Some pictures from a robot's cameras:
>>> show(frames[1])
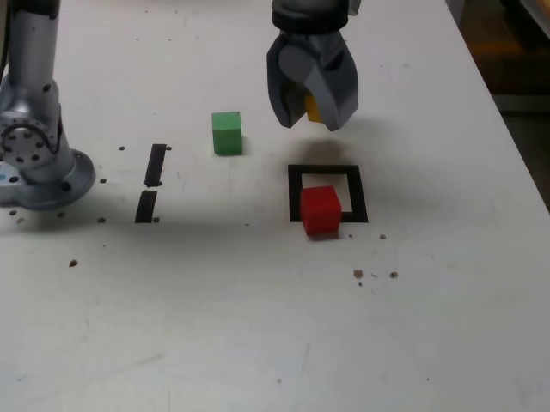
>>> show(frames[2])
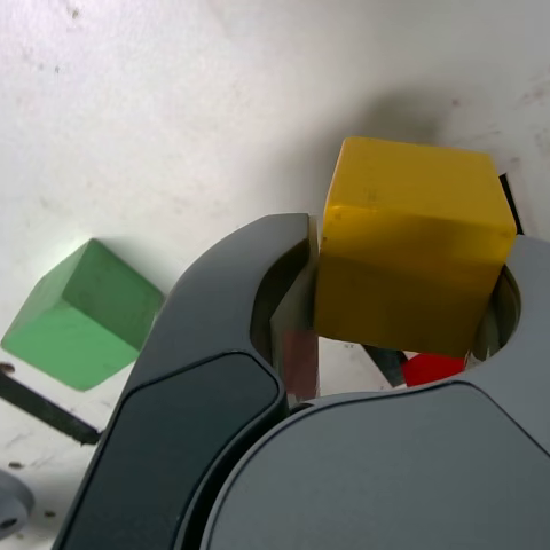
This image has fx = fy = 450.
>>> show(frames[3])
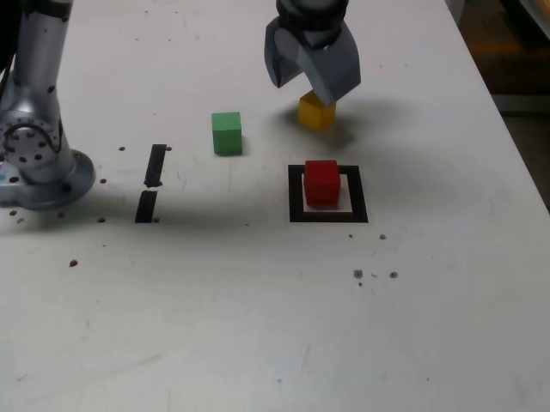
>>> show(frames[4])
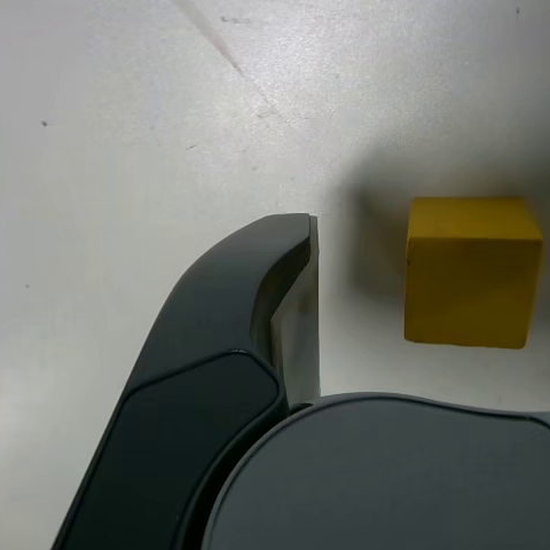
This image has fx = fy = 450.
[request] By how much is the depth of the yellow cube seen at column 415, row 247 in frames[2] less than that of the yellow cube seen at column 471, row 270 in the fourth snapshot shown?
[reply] 2.1 inches
